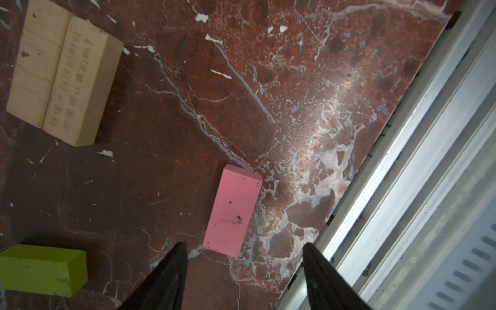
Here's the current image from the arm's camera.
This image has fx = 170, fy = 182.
If you stood behind the lens, would the lime-green bar at column 47, row 270 be on your right compared to the pink bar at column 240, row 185? Answer: No.
Pulling the lime-green bar at column 47, row 270 toward the side edge of the photo it's closest to: left or right? Answer: Left.
